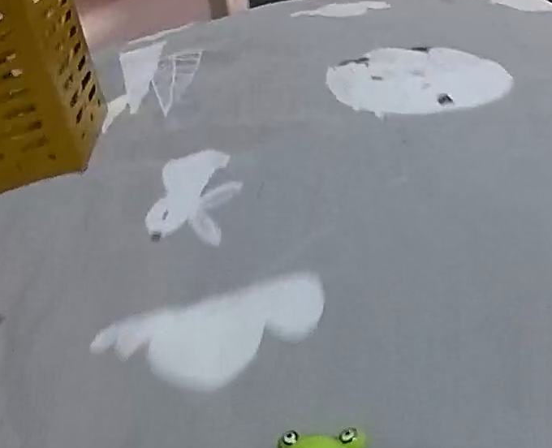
Point <548, 35> further away than point <191, 139>?
Yes
Which of these two is further from the camera: point <102, 114>, point <163, 269>?
point <102, 114>
Depth-wise, point <353, 284> or point <109, 420>: which comes first?
point <109, 420>
What depth would a depth sensor at the camera report for point <125, 283>? [m] Leave out the unit.
0.180
